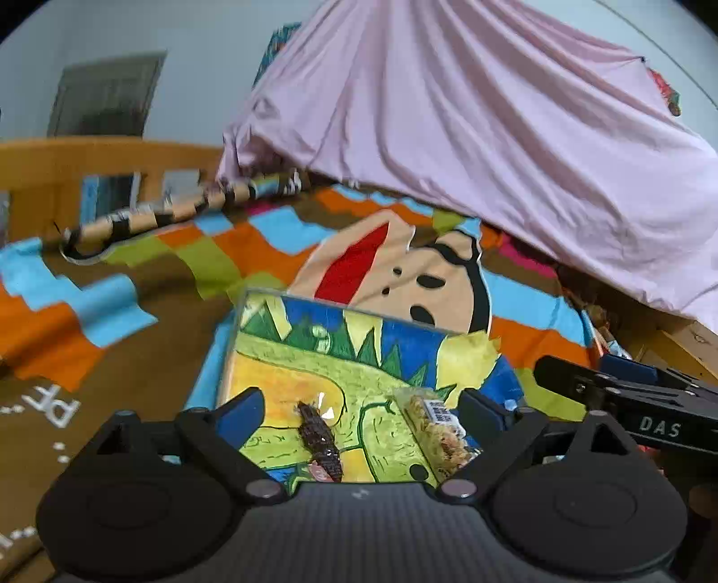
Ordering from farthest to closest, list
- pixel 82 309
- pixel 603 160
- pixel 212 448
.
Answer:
1. pixel 603 160
2. pixel 82 309
3. pixel 212 448

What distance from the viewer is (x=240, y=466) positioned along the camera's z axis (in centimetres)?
6.7

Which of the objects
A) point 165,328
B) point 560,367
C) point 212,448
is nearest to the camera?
point 212,448

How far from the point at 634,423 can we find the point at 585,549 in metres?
0.104

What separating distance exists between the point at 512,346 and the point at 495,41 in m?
0.728

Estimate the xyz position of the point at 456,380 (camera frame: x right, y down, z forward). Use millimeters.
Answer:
(124, 90, 418)

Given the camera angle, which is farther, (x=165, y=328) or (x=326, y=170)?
(x=326, y=170)

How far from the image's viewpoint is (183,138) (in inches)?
37.80

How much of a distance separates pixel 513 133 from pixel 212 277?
0.668 m

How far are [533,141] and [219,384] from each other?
0.723m

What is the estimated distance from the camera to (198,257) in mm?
321

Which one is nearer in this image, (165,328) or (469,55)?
(165,328)

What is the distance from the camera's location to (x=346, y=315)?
403 millimetres

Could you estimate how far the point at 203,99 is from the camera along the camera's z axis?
2.961 feet

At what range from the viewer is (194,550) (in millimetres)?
36

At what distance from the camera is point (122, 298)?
0.220m

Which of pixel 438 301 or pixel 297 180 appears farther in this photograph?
pixel 297 180

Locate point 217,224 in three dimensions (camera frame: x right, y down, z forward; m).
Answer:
(-0.216, -0.131, 0.455)

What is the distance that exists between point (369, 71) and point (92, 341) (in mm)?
858

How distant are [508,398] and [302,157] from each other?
0.634 meters

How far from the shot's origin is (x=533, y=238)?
1.986ft

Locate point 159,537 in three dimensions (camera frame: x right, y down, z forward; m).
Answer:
(-0.032, 0.036, 0.037)

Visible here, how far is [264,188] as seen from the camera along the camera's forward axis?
0.565 meters
